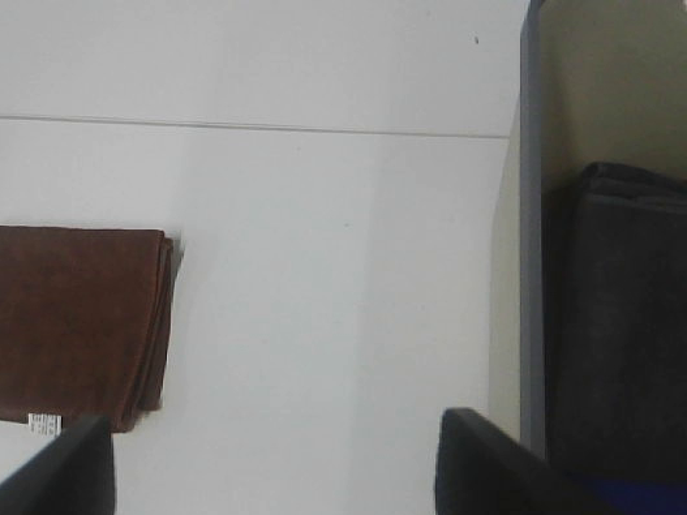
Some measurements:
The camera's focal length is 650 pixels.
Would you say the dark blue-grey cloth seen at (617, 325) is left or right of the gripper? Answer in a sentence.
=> Relative to my fingers, the dark blue-grey cloth seen at (617, 325) is on my right.
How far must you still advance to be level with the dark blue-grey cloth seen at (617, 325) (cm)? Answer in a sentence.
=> Moving straight along its axis, the tool tip reaches the level of the dark blue-grey cloth seen at (617, 325) after 26.2 cm.
